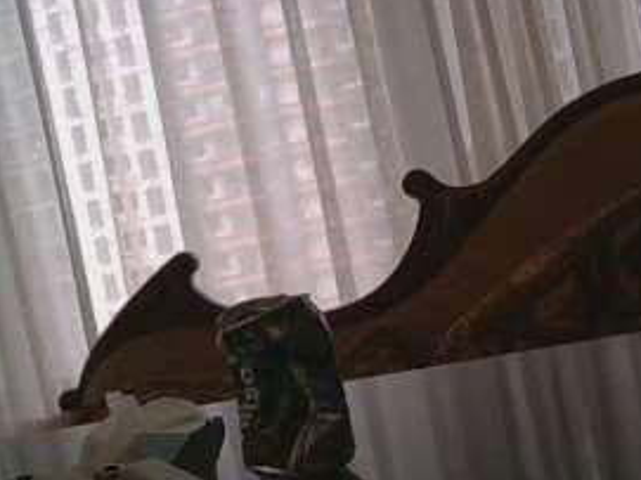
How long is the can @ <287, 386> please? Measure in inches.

Approx. 3.7 inches.

